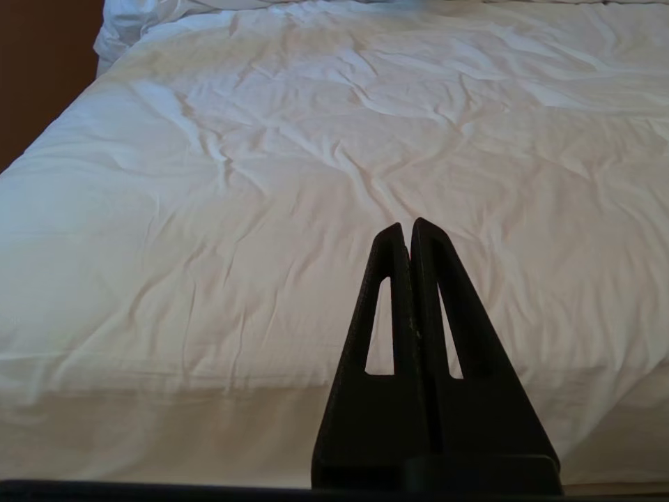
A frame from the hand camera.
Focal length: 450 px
Taking the point at (160, 242) as the reference, the point at (648, 83) is farther away by 231 millimeters.
The camera depth at the point at (341, 104) is 757 millimeters.
The picture puts the point at (281, 282) at a depth of 475 millimeters.
The distance from the point at (160, 242) to the point at (281, 282) is 158 millimeters.
The distance from the point at (133, 403) to the point at (341, 104) is 538 millimeters.
The point at (457, 49) and the point at (648, 83) are 360 millimeters apart.
